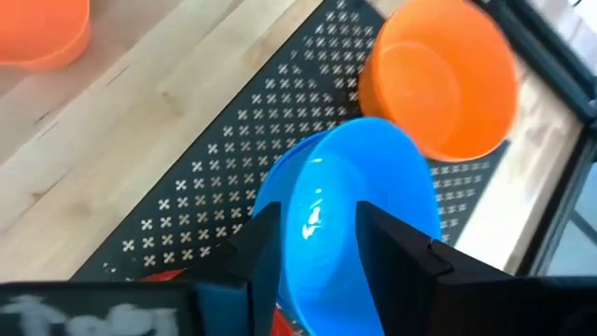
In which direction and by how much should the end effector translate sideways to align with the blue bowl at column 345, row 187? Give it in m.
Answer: right: 0.022
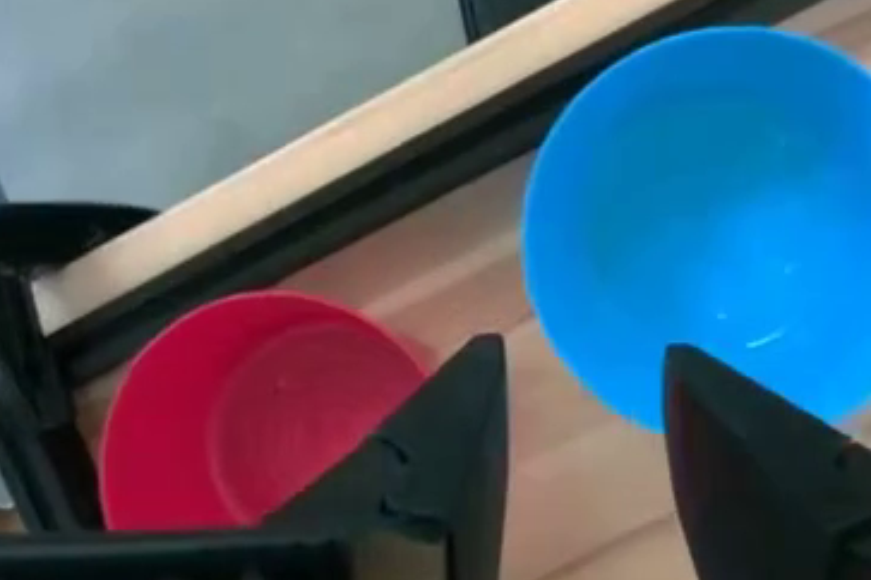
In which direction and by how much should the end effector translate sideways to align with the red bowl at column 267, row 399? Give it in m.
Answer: left: 0.104
